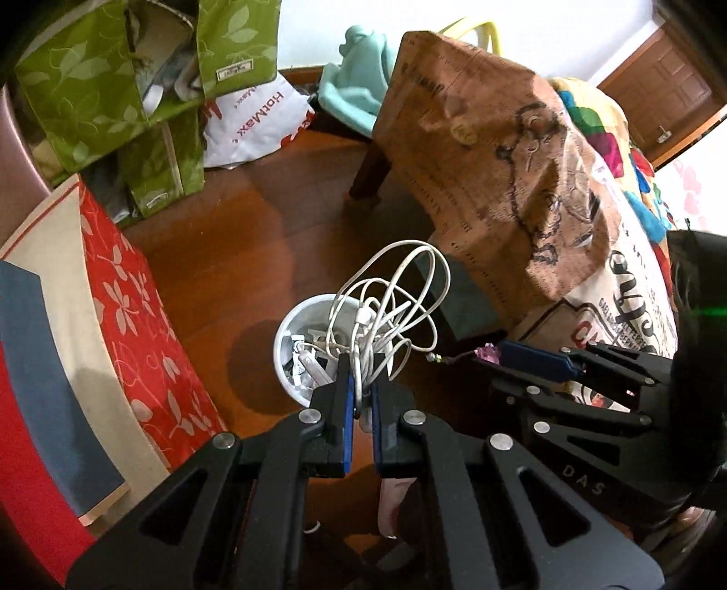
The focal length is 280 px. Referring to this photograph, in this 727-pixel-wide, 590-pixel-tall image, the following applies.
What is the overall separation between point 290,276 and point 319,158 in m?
0.369

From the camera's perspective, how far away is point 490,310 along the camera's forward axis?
1.999ft

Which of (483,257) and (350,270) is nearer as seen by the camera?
(483,257)

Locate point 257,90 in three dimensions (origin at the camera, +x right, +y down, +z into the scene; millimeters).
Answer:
(-251, -479, 496)

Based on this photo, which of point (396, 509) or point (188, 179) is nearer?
point (396, 509)

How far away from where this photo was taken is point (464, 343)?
69.4 centimetres

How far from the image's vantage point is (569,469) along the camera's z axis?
2.43 inches

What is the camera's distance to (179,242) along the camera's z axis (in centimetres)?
54.2

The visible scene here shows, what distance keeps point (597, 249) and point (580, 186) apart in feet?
0.300

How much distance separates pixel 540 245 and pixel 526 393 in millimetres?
276

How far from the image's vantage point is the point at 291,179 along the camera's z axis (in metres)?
0.678

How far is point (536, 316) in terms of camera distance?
34.4 centimetres

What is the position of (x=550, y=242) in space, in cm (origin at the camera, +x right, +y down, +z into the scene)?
(24.9, -6.7, 30.8)

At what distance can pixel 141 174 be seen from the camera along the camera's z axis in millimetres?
406

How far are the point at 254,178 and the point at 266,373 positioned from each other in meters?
0.487

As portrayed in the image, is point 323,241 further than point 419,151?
Yes

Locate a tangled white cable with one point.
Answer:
[386, 313]

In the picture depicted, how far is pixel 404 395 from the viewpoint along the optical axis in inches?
3.67
